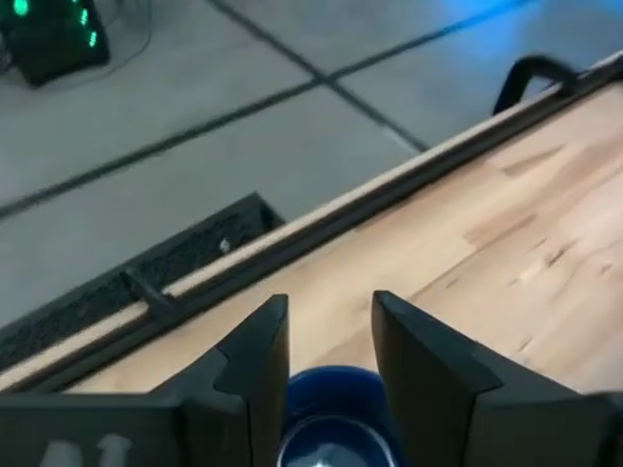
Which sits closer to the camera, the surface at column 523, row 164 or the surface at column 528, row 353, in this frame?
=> The surface at column 528, row 353
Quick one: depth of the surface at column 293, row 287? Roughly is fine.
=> About 41 cm
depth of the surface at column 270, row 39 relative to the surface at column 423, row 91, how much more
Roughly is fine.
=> About 37 cm
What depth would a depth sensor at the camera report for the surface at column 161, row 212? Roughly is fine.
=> About 164 cm
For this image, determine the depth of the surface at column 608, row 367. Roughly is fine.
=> About 36 cm
